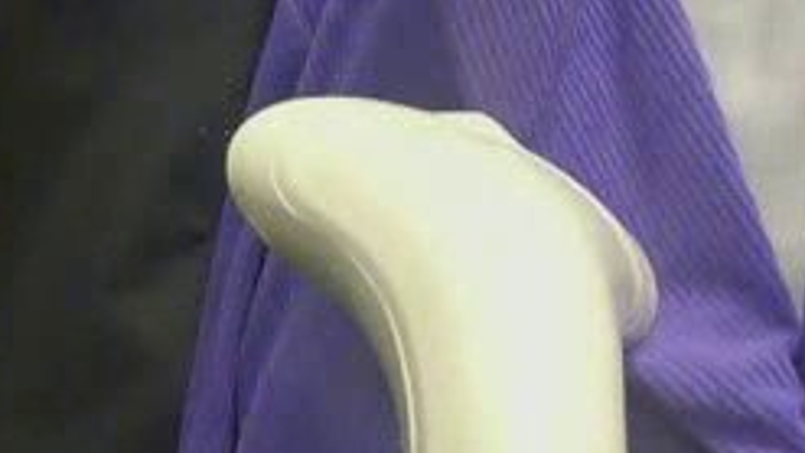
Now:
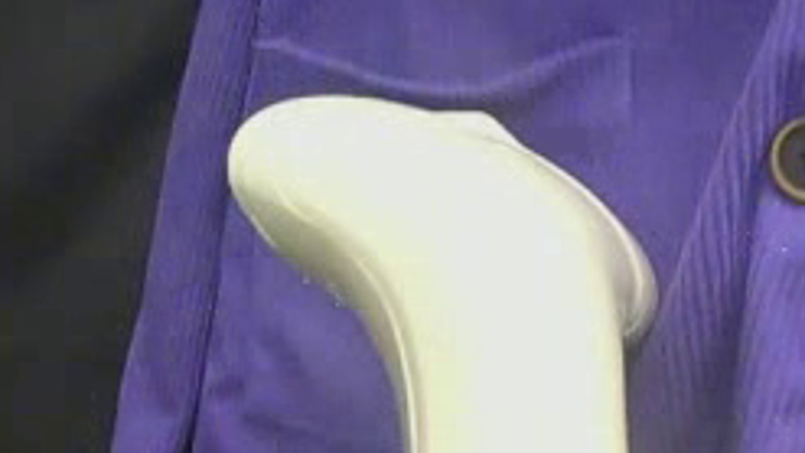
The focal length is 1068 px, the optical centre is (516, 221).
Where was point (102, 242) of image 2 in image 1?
out of view
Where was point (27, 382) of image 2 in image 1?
out of view
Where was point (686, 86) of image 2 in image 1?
out of view
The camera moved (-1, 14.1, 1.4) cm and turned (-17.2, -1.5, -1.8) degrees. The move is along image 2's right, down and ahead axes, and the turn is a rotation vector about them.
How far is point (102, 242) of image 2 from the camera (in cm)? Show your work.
In image 1: out of view, so can't triangulate
Depth ≈ 89.3 cm
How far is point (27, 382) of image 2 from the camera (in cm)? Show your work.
In image 1: out of view, so can't triangulate
Depth ≈ 86.9 cm
